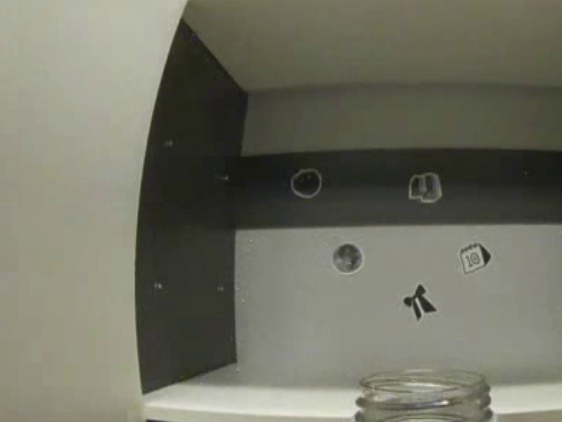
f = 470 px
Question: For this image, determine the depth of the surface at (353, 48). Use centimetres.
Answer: Approx. 52.4 cm.

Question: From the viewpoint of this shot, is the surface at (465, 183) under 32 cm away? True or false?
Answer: False.

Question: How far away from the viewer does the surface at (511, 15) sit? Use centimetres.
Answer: Approx. 40.7 cm.

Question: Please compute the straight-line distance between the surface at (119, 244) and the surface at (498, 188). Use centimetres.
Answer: Approx. 45.0 cm.

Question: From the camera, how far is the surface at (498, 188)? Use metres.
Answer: Approx. 0.538 m.

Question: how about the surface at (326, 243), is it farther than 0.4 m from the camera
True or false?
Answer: True.

